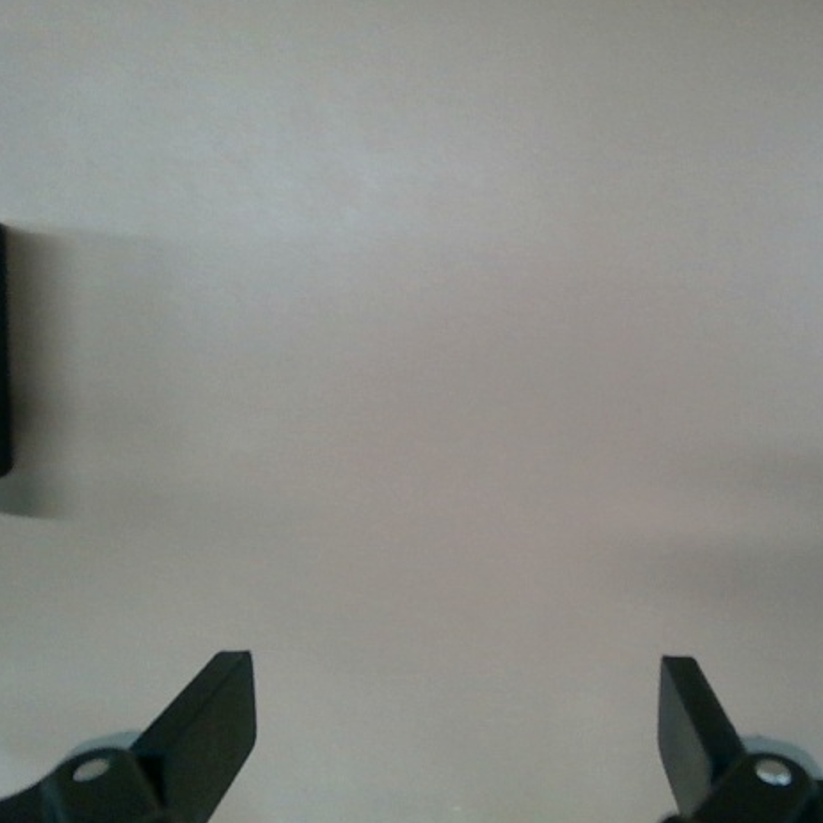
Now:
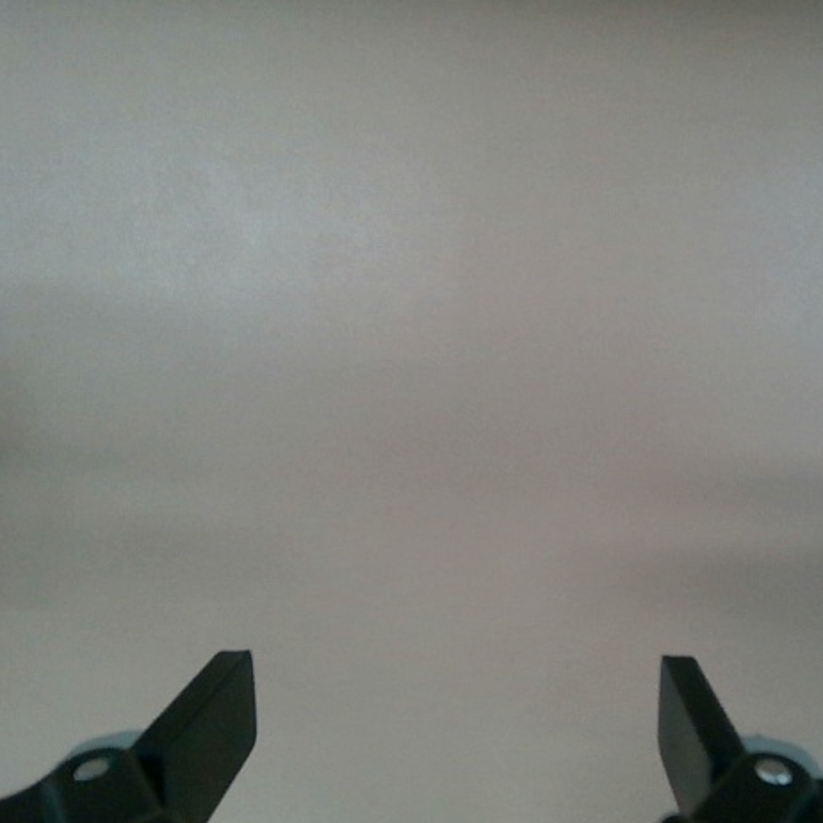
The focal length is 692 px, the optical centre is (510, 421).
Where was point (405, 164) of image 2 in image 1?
[529, 104]
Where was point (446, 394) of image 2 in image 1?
[559, 342]
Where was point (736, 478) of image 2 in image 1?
out of view
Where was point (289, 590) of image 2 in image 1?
[393, 532]
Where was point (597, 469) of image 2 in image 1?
[710, 423]
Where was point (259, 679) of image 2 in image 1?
[360, 617]
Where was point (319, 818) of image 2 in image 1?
[413, 754]
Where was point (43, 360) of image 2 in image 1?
[164, 297]
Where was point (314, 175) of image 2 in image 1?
[436, 114]
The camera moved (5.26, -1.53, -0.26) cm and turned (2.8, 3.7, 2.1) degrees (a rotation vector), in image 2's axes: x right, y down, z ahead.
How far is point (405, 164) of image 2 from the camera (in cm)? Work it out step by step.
In image 1: (529, 104)
Lens distortion: small
With the camera's turn undone = (529, 104) rotated by (-2.8, -3.7, -2.1) degrees = (474, 144)
Parallax in x = 474 - 405 = 69 px
Pixels from centre = 474 - 510 = -36 px
Depth = (focal length * move right - pixels from centre * move ahead) / parallax = (692 * 5.26 - (-36) * (-0.26)) / 69 = (3639.92 - 9.36) / 69 = 3630.56 / 69 = 52.6 cm
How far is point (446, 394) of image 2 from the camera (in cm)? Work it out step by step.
In image 1: (559, 342)
Lens distortion: small
With the camera's turn undone = (559, 342) rotated by (-2.8, -3.7, -2.1) degrees = (512, 375)
Parallax in x = 512 - 446 = 66 px
Pixels from centre = 512 - 510 = 2 px
Depth = (focal length * move right - pixels from centre * move ahead) / parallax = (692 * 5.26 - 2 * (-0.26)) / 66 = (3639.92 - (-0.52)) / 66 = 3640.44 / 66 = 55.2 cm
